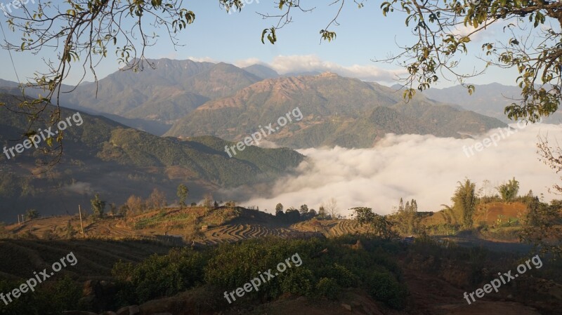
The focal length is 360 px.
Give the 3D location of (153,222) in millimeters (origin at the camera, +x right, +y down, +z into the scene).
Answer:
(-19810, 10151, 56688)

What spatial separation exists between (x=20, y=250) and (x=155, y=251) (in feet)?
36.2

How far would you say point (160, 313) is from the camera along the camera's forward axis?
29.2 feet

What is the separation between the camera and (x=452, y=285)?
17688 mm

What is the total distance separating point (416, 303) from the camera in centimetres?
1375

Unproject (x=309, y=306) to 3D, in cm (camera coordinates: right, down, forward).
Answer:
(78, 409, 1002)

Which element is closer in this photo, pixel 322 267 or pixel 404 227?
pixel 322 267

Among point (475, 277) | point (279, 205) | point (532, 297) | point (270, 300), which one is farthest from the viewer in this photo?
point (279, 205)

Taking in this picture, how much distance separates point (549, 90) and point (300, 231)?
5224cm

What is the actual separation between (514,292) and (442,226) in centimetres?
3601

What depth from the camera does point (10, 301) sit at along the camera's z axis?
7.37 m

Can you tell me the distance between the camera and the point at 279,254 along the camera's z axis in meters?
12.2

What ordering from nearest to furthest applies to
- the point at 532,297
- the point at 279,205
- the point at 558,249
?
the point at 558,249 < the point at 532,297 < the point at 279,205

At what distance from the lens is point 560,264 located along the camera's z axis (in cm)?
2078

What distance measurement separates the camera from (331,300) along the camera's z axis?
415 inches

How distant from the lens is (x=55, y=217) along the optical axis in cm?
6975

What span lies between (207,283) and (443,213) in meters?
47.3

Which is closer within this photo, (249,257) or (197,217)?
(249,257)

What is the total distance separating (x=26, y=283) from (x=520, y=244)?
39200mm

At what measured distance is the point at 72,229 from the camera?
50.5 metres

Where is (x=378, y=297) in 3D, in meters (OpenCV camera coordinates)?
(3.34, 4.82, 12.52)

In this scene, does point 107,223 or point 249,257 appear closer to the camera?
point 249,257

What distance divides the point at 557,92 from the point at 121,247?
995 inches
